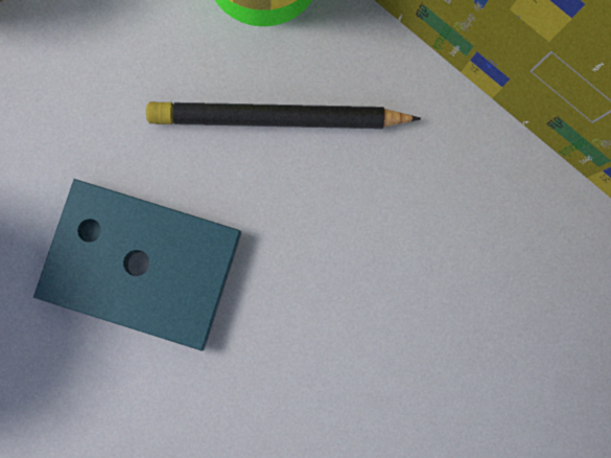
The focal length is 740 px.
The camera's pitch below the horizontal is 82 degrees.
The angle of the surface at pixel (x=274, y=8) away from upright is 1 degree.
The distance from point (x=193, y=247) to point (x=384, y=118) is 82 millimeters.
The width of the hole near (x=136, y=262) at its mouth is 9 millimeters.
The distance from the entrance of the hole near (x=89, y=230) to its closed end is 6 millimeters.
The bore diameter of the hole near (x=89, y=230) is 8 millimeters.
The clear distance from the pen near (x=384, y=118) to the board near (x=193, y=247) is 28 millimeters.
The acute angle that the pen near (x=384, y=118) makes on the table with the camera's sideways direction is 1 degree.
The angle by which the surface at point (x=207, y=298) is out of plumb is 90 degrees.
